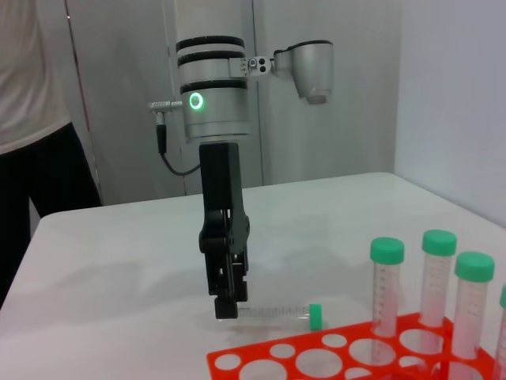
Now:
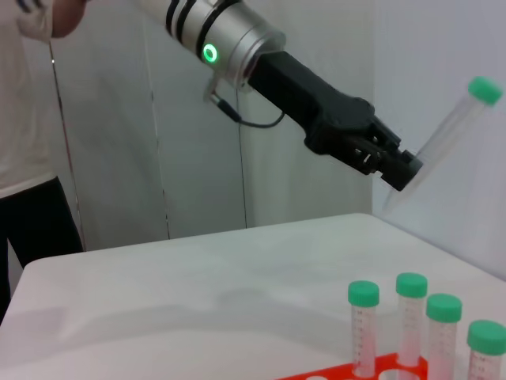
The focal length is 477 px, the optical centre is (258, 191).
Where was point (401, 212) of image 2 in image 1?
[425, 170]
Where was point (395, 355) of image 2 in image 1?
[418, 314]
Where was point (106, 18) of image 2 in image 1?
out of view
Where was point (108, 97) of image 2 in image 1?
[124, 52]
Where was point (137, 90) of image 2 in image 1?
[153, 45]
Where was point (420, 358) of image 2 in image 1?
[444, 318]
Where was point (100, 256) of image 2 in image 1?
[117, 211]
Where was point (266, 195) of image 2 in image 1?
[285, 153]
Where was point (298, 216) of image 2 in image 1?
[317, 175]
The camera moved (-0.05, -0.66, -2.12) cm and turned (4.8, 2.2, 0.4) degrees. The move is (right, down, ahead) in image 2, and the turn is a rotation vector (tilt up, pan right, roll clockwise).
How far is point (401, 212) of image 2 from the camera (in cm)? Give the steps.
In image 1: (425, 170)
Lens distortion: small
With the camera's turn undone = (425, 170) rotated by (-4.8, -2.2, -0.4) degrees = (405, 209)
Shift in x = 405 - 401 = 4 px, too small to triangulate
Estimated depth ~ 84.1 cm
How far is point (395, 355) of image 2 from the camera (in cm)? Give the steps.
In image 1: (418, 314)
Lens distortion: small
With the camera's turn undone = (418, 314) rotated by (-4.8, -2.2, -0.4) degrees = (403, 355)
Shift in x = 403 - 395 = 8 px, too small to triangulate
Estimated depth ~ 36.8 cm
